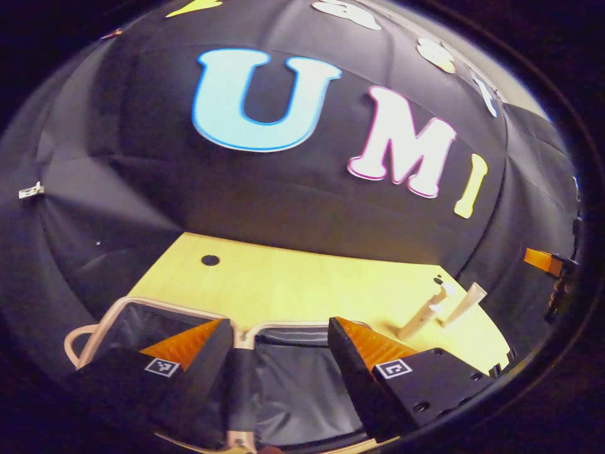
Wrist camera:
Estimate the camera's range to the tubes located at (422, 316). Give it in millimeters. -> 354
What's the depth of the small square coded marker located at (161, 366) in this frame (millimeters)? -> 53
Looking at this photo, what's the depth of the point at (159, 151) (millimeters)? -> 400
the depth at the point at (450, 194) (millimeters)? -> 585
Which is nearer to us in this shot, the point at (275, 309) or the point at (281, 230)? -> point at (275, 309)
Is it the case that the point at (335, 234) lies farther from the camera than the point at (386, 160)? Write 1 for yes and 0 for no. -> 1
